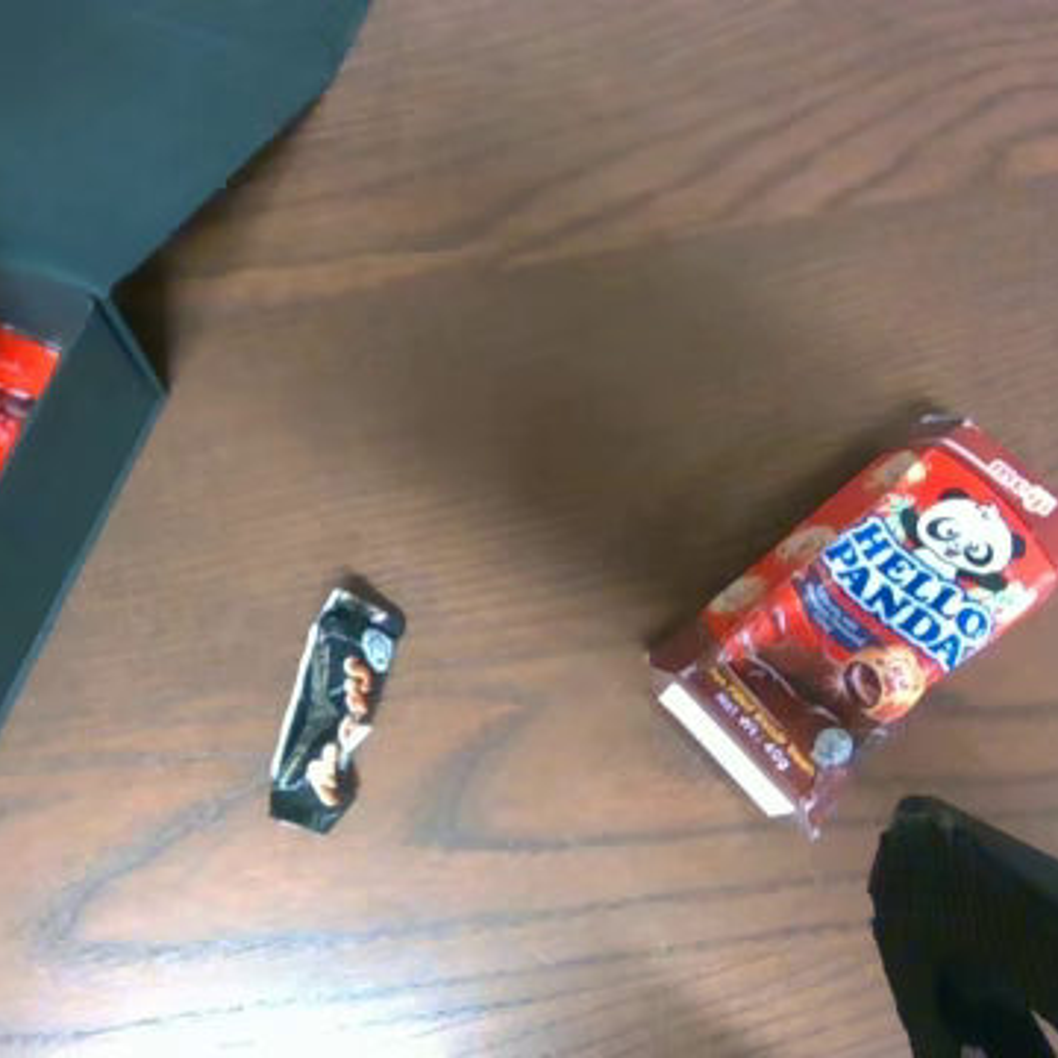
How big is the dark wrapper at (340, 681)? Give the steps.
Physical size ≈ 8.2 cm
Opposite edges: (299, 823), (366, 597)
Apparent size = √((366 - 299)² + (823 - 597)²) = 236 px
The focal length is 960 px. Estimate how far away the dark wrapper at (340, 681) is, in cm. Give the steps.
Distance = focal length · physical size / apparent size = 960 · 8.2 / 236 = 33.4 cm
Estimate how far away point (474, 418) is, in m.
0.38
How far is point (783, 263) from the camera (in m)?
0.40
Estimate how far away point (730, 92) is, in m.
0.42
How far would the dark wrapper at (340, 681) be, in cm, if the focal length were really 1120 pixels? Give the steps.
Distance = focal length · physical size / apparent size = 1120 · 8.2 / 236 = 38.9 cm
